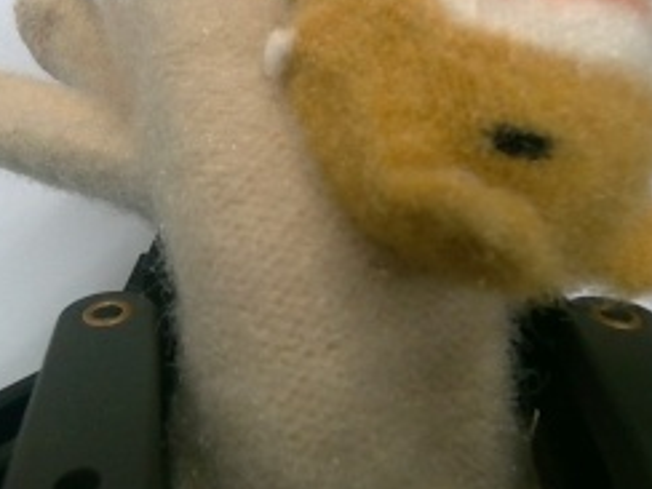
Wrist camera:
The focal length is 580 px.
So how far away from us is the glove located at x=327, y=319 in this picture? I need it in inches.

2.7 in

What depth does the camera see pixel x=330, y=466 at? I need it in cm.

6.7 cm

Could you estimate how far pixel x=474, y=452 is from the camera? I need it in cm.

7.2 cm

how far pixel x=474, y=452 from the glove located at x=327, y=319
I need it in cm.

2.5 cm

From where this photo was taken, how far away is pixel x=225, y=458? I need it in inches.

2.7 in

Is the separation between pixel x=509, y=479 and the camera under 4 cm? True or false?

False

